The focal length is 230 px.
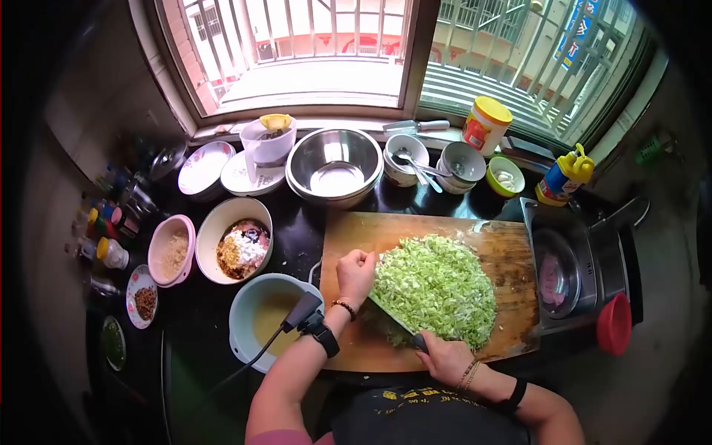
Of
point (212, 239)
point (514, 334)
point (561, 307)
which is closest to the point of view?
point (514, 334)

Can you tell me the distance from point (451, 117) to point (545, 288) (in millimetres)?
682

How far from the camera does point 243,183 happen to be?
1.603 ft

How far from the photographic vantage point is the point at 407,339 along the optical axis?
1.353 feet

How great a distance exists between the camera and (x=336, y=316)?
0.327 metres

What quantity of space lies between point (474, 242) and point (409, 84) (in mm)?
426

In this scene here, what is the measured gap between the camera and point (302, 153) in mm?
482

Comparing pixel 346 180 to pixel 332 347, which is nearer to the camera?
pixel 332 347

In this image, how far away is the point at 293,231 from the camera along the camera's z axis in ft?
1.802

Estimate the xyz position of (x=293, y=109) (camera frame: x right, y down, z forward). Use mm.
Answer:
(-228, -375, 593)

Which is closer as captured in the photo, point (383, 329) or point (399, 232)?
point (383, 329)

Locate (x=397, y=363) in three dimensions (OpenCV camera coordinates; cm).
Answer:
(5.8, 26.3, 40.2)

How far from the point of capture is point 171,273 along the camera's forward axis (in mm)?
407

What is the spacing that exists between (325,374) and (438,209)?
0.556 m

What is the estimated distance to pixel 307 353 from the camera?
0.886 feet

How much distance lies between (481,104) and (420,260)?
0.409 metres

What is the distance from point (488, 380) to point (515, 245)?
14.91 inches

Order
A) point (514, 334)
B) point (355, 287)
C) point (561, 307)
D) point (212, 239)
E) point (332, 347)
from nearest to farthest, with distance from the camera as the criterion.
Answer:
point (332, 347), point (355, 287), point (514, 334), point (212, 239), point (561, 307)

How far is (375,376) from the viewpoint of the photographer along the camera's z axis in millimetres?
401

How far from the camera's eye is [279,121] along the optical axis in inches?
20.15

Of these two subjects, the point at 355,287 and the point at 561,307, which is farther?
the point at 561,307

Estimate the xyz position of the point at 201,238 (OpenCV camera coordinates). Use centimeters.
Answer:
(-39.3, 1.3, 42.9)

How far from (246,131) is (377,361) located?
612 mm
